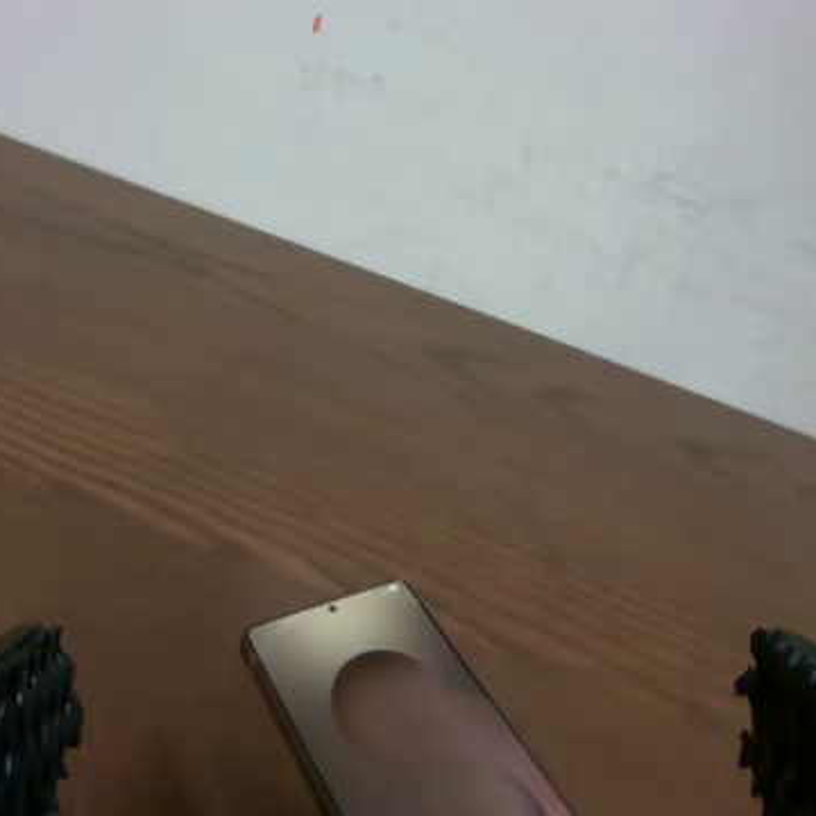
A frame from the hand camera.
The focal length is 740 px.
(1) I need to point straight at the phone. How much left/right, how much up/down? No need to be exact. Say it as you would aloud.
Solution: left one centimetre, down fifteen centimetres
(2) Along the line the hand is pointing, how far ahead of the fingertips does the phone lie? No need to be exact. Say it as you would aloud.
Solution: eleven centimetres
